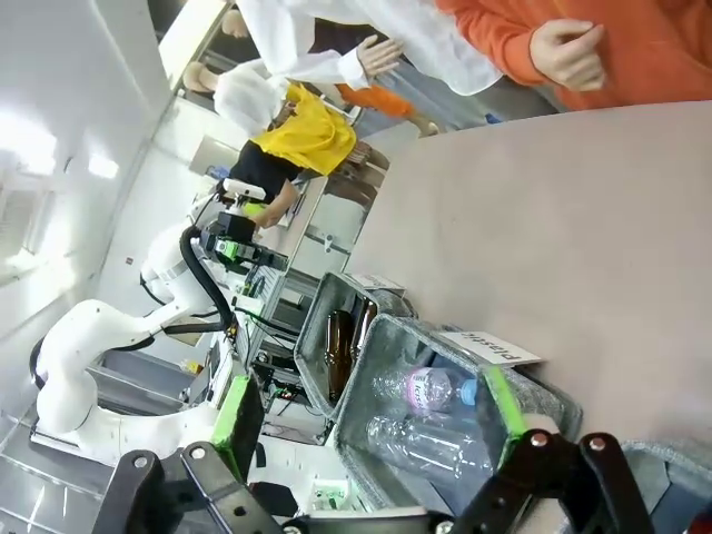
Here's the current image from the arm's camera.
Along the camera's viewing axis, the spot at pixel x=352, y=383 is 22 in out.
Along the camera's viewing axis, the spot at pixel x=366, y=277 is 30 in out.
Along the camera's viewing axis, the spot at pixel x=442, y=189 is 28 in out.
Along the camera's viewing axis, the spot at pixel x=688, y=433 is 9 in out.
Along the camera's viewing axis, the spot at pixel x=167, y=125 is 185 in out.
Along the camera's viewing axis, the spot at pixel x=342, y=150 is 88 in out.
